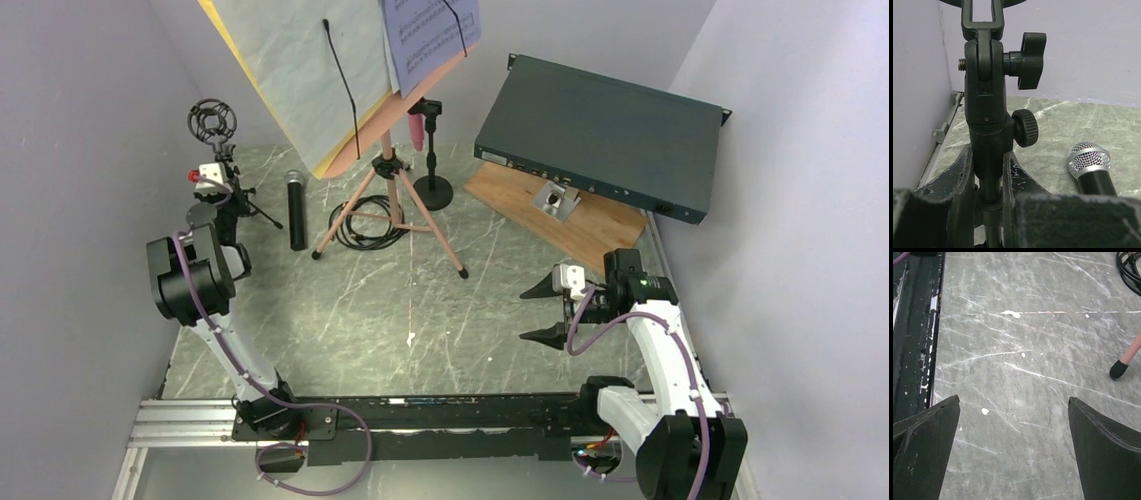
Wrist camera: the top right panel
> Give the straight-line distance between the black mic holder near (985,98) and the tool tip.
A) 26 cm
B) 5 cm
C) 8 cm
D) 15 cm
B
